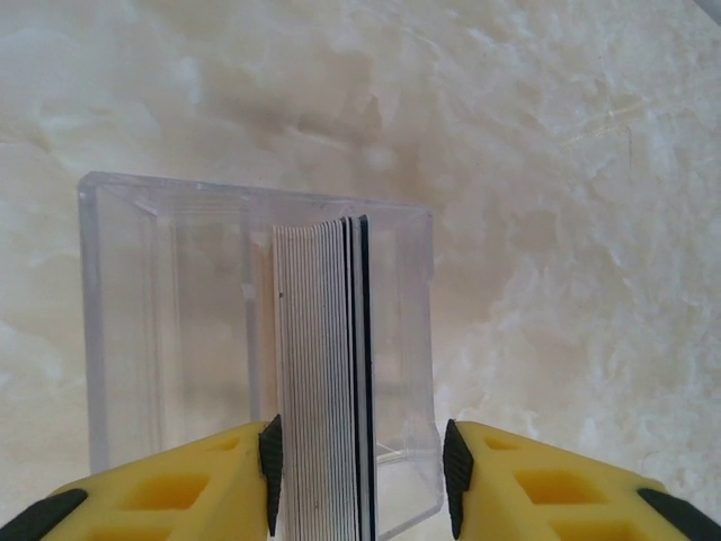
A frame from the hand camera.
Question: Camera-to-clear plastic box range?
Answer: 153 millimetres.

